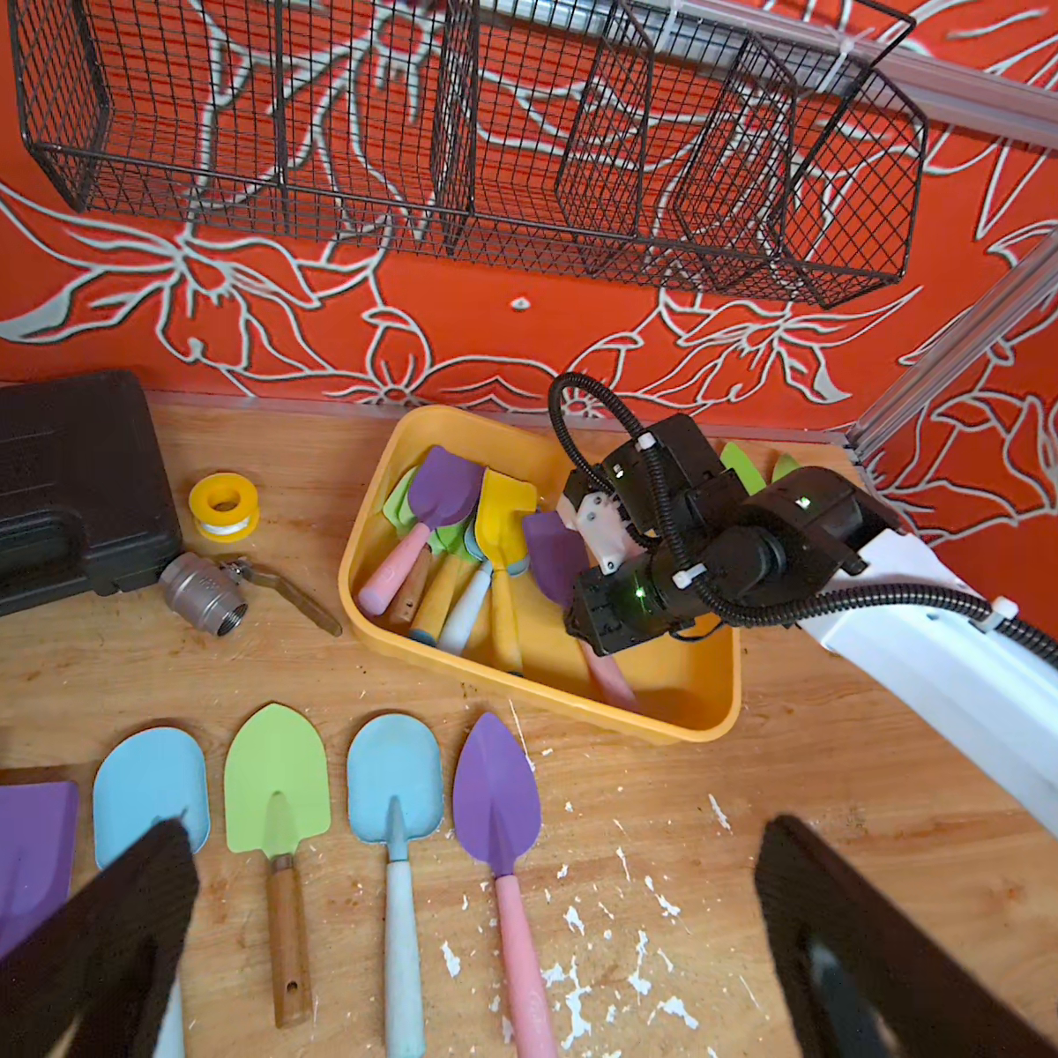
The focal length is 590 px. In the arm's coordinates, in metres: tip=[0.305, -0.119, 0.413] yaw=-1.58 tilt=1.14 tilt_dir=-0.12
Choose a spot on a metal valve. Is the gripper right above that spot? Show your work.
Metal valve: pixel (207, 592)
Where the gripper would land: (332, 964)
Offset right in the image: about -0.131 m
Offset up in the image: about 0.223 m
Image right, in the arm's axes = (cos(yaw), sin(yaw)) = (cos(-1.58), sin(-1.58)) = (-0.009, -1.000)
Image up, in the arm's axes = (-sin(yaw), cos(yaw)) = (1.000, -0.009)
Move = offset right * image right + offset up * image up = -0.131 * (-0.009, -1.000) + 0.223 * (1.000, -0.009) = (0.224, 0.129) m
New position = tip + move = (0.305, -0.119) + (0.224, 0.129) = (0.529, 0.010) m
Length of the move = sqrt(0.224^2 + 0.129^2) = 0.258 m
Lined up (within 0.02 m)? 0.258 >= 0.02, so no
